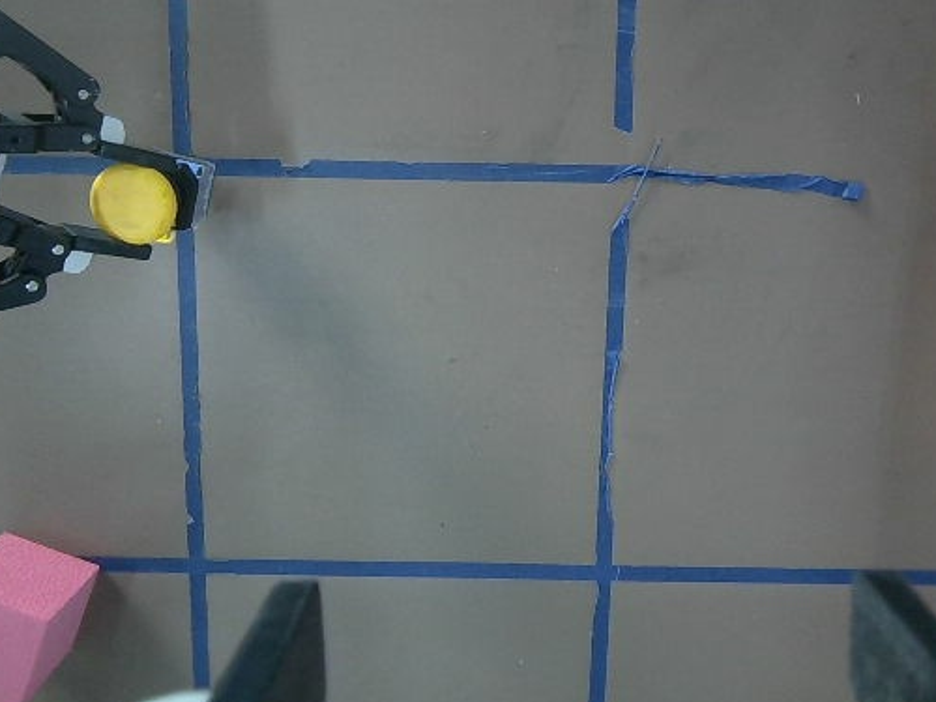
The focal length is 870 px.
Lining up with the pink cube @ (12, 607) — what's the left/right and up/down move for the gripper?
(a) right by 28 cm / down by 15 cm
(b) left by 28 cm / down by 15 cm
(c) left by 28 cm / up by 15 cm
(d) right by 28 cm / up by 15 cm
b
How far forward until the jaws are level with the pink cube @ (12, 607)?
(a) 14 cm
(b) 7 cm
(c) 28 cm
c
